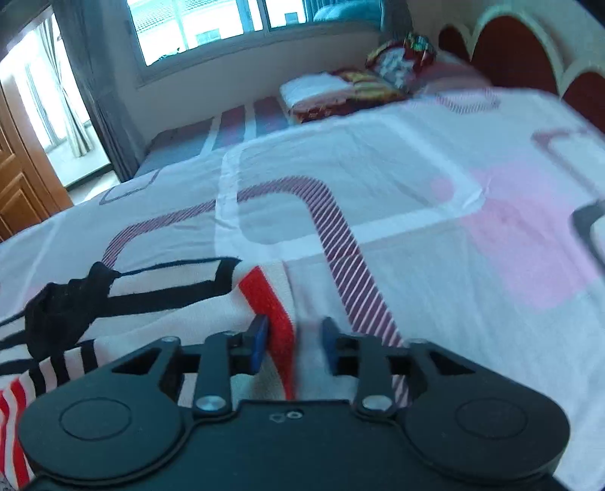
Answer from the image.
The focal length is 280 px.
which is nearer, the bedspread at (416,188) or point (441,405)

point (441,405)

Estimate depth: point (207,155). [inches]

about 15.0 inches

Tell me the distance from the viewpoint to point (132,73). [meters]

about 1.227 meters

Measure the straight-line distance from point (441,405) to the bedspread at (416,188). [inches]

about 8.8 inches

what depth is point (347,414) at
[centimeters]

about 5.7 centimeters

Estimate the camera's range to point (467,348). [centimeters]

about 13.4 centimeters

